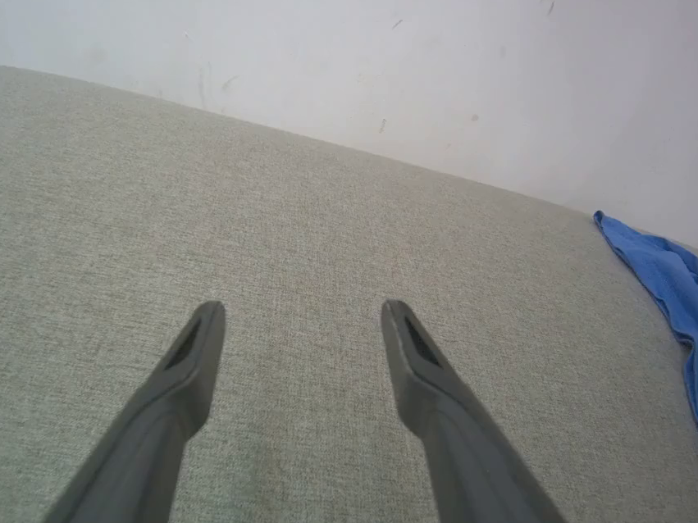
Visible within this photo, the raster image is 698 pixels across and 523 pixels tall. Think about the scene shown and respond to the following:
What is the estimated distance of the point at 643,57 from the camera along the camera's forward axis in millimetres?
550

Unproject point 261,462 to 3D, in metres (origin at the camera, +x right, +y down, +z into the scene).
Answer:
(-0.036, 0.082, 0.165)

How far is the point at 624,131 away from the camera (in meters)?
0.617

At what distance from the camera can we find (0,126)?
0.902 ft

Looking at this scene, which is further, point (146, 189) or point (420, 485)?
point (146, 189)

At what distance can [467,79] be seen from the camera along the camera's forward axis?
56.0 cm

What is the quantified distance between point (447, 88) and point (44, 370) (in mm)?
561

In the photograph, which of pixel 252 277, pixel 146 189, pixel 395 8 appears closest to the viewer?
pixel 252 277

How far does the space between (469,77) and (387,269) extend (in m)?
0.410

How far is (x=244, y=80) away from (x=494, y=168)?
1.301 feet

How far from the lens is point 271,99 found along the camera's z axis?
563 millimetres

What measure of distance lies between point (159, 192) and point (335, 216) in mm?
124

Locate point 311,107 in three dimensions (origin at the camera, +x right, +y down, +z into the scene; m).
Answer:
(-0.055, -0.220, 0.574)

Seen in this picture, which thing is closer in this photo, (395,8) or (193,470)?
(193,470)

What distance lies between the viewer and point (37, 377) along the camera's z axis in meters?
0.156

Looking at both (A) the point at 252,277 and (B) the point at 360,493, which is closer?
(B) the point at 360,493

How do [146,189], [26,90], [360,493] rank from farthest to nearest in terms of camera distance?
[26,90], [146,189], [360,493]

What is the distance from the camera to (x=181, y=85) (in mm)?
544

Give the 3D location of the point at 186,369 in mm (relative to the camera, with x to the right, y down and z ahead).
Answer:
(-32, 21, 78)

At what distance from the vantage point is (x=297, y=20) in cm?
50.1

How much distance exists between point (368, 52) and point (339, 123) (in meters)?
0.102

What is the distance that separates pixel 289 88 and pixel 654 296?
48.0 cm

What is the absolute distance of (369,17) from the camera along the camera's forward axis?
0.505 metres
